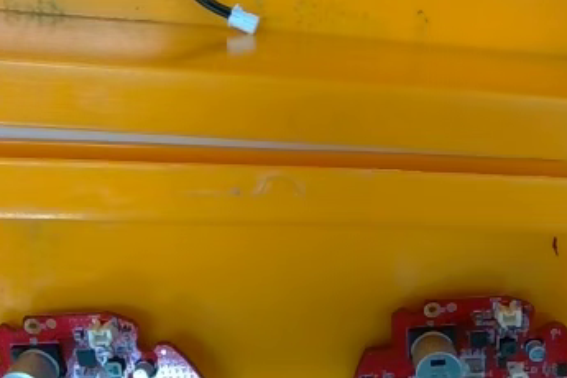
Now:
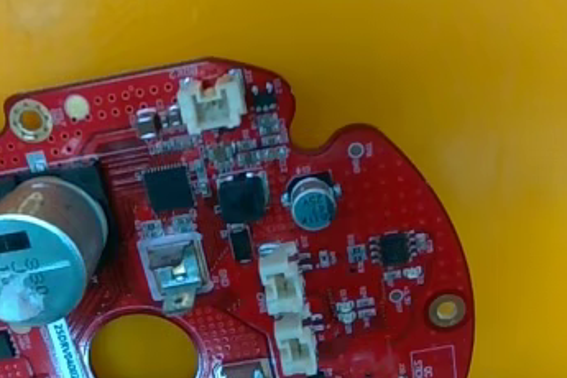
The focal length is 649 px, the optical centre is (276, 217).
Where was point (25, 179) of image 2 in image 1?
[27, 349]
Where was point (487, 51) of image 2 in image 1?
[239, 306]
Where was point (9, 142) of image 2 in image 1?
[23, 332]
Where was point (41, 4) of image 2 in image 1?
[42, 279]
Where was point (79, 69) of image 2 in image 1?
[55, 303]
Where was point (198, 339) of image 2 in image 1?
out of view
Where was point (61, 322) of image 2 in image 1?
out of view
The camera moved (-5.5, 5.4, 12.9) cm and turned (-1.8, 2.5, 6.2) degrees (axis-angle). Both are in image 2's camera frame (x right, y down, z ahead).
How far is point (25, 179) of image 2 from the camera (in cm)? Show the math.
In image 1: (27, 349)
Lens distortion: small
Corrected for the turn = (27, 349) rotated by (1.8, -2.5, -6.2) degrees = (11, 358)
Disparity in y = 358 - 179 = 179 px
Pixels from centre = 358 - 217 = 141 px
Depth = (focal length * move down - pixels from centre * move ahead) / disparity = (649 * 5.4 - 141 * 12.9) / 179 = (3504.6 - 1818.9) / 179 = 1685.7 / 179 = 9.4 cm
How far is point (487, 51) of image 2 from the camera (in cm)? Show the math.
In image 1: (239, 306)
Lens distortion: small
Corrected for the turn = (239, 306) rotated by (1.8, -2.5, -6.2) degrees = (219, 291)
Disparity in x = 219 - 487 = -268 px
Pixels from centre = 219 - 276 = -57 px
Depth = (focal length * move right - pixels from centre * move ahead) / disparity = (649 * (-5.5) - (-57) * 12.9) / (-268) = (-3569.5 - (-735.3)) / (-268) = -2834.2 / (-268) = 10.6 cm
